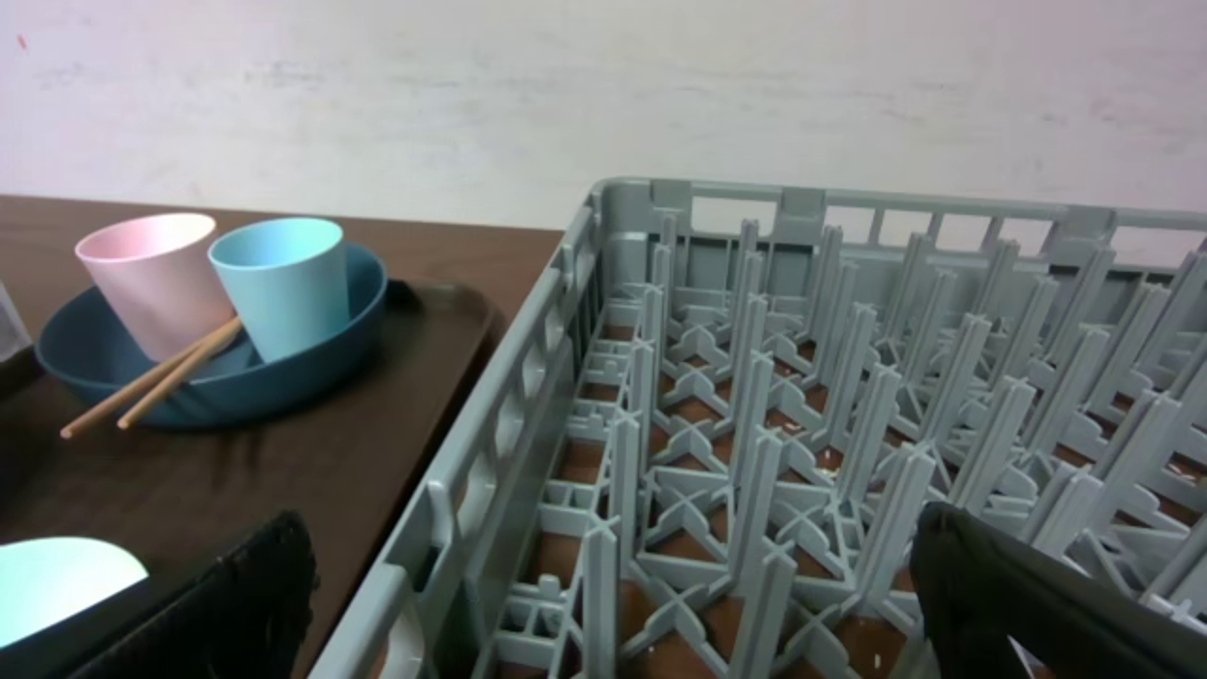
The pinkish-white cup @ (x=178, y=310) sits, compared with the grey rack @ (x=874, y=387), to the left in the photo.
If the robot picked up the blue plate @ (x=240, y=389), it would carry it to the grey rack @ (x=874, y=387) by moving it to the right in the frame.
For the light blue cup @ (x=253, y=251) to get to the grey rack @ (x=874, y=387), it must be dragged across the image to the right.
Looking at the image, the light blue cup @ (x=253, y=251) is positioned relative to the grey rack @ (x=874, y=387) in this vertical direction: up.
